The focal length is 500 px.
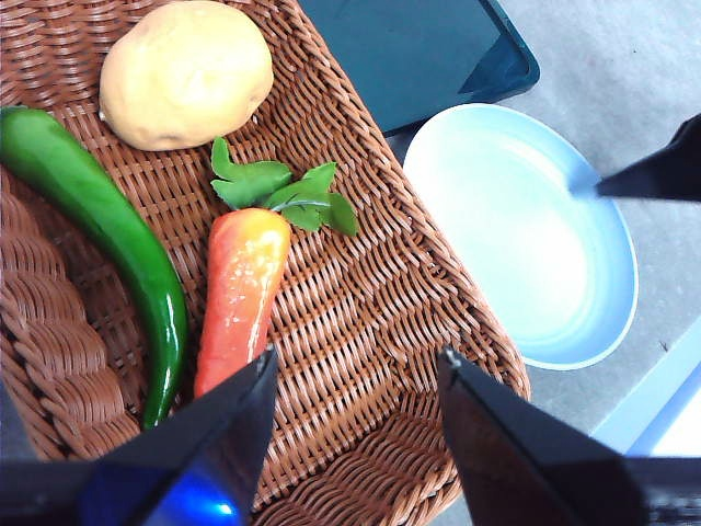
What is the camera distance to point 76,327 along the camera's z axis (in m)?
0.195

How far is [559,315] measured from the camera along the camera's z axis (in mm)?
360

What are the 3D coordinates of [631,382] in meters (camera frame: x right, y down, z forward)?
(0.199, 0.087, 0.366)

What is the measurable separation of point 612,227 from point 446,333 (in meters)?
0.220

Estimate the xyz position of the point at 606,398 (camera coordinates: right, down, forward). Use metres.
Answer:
(0.174, 0.095, 0.351)

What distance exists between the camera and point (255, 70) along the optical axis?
0.254 metres

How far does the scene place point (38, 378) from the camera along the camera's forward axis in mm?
167

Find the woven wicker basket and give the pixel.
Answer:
(374, 317)

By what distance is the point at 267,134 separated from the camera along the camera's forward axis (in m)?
0.303

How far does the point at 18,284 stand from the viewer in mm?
182

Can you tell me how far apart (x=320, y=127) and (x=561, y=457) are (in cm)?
24.5

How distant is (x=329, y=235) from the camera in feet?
0.955

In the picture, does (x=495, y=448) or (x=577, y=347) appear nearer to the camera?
(x=495, y=448)

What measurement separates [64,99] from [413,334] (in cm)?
22.6

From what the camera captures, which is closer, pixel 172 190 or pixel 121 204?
pixel 121 204

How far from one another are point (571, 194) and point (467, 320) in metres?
0.212

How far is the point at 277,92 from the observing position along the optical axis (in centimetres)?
30.0

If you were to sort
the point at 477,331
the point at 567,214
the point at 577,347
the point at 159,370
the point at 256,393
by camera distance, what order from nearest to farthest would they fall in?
the point at 256,393, the point at 159,370, the point at 477,331, the point at 577,347, the point at 567,214

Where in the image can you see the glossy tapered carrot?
[241,298]
